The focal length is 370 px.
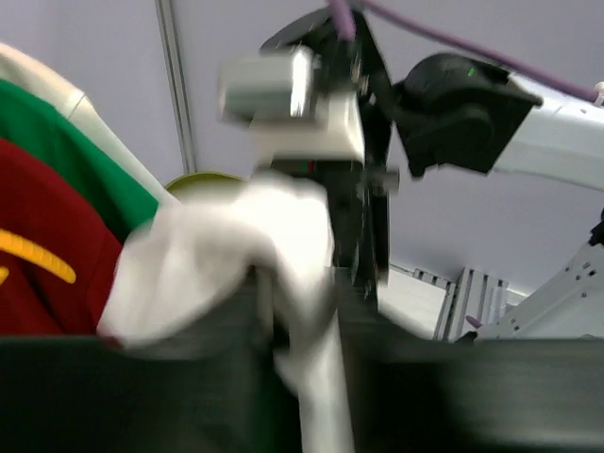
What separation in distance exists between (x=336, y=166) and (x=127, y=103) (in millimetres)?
737

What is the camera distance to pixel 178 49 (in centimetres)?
79.4

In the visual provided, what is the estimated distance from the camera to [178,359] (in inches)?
1.64

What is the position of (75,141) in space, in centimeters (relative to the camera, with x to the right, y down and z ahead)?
(-16.0, -6.2, 25.6)

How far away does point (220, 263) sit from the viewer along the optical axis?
0.369 feet

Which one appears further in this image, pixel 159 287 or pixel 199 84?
pixel 199 84

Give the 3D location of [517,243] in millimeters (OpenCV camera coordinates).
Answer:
(418, 27, 712)

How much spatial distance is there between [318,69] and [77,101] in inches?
8.68

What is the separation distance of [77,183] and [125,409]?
28.0cm

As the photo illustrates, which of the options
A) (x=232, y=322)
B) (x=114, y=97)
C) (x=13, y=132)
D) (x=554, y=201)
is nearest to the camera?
(x=232, y=322)

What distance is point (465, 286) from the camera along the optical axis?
0.76m

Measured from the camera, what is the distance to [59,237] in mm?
244

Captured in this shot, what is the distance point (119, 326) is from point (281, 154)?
0.337 feet

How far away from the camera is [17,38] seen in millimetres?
549

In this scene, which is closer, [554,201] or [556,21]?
[556,21]

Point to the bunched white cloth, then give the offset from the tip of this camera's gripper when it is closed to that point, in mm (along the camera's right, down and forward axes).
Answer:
(237, 256), offset (-18, -11, -39)

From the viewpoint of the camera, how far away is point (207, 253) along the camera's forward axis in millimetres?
113

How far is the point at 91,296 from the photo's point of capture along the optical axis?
27.0 centimetres
